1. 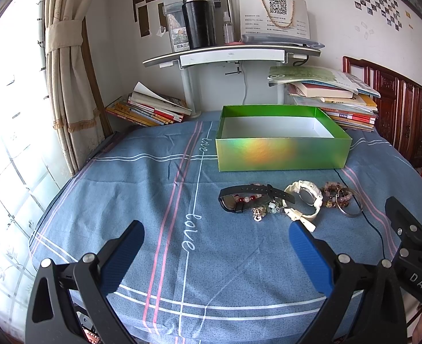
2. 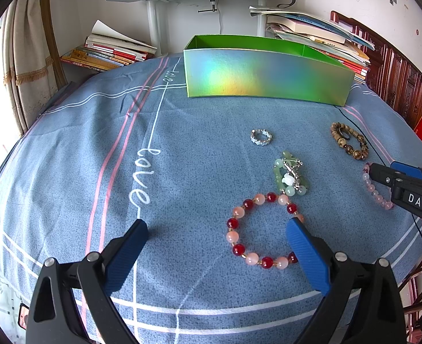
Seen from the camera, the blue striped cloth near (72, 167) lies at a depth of 161 millimetres.
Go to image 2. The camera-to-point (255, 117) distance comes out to 204 millimetres.
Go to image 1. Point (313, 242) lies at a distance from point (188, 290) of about 166 millimetres.
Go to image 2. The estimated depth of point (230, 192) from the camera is 136 millimetres.
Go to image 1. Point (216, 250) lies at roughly 220 millimetres from the camera.
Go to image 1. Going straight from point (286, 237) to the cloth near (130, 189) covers 307 millimetres.
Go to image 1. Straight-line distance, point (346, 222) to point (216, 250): 208 millimetres.
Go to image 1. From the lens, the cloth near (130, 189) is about 344 millimetres away.
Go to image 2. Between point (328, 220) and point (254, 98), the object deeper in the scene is point (254, 98).
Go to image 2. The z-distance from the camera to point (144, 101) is 244 millimetres.
